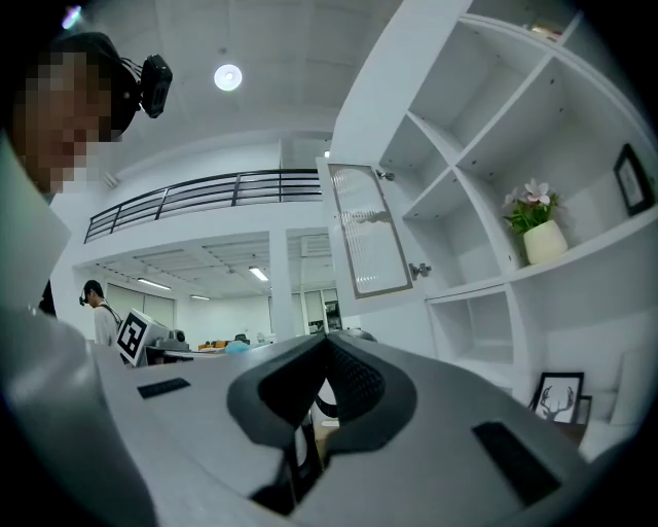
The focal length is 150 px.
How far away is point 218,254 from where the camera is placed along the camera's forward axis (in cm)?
266.2

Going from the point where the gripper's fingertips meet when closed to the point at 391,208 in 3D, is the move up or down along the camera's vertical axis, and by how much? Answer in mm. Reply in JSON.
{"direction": "up", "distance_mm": 256}

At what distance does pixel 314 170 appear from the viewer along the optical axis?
2.612 metres

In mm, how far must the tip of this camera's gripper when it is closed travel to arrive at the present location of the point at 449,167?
505

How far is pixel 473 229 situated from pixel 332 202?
55.1cm

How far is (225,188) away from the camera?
225.8cm

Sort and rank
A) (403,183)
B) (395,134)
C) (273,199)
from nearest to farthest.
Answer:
(395,134) → (403,183) → (273,199)

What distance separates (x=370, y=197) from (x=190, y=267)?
398.1cm

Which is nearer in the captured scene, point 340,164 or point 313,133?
point 340,164

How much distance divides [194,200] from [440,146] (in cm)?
328.7

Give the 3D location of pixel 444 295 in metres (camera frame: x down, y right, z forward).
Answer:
(0.109, 0.346, 0.401)

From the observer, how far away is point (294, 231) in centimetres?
204.6

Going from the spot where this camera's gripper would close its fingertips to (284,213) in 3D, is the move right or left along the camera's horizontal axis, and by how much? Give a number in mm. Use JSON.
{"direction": "left", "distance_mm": 610}

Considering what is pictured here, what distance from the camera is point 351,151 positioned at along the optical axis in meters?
1.493

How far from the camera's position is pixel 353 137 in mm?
1397

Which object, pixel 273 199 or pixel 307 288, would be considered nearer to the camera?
pixel 273 199

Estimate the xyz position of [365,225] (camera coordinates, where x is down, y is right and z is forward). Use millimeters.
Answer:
(-118, 125, 529)

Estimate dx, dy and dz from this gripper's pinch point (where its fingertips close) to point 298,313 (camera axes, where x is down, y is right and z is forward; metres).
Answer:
(1.854, -1.090, 5.189)

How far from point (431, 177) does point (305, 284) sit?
184.84 inches

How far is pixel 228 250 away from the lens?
261.5 cm

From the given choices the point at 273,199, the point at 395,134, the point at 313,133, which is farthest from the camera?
the point at 313,133

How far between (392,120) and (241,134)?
3422 mm

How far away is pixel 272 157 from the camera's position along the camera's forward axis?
2.862m

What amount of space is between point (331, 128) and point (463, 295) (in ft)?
12.720

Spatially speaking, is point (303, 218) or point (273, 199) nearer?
point (303, 218)

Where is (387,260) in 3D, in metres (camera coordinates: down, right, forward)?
(0.004, 0.190, 0.498)

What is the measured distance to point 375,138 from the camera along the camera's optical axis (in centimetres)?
100.8
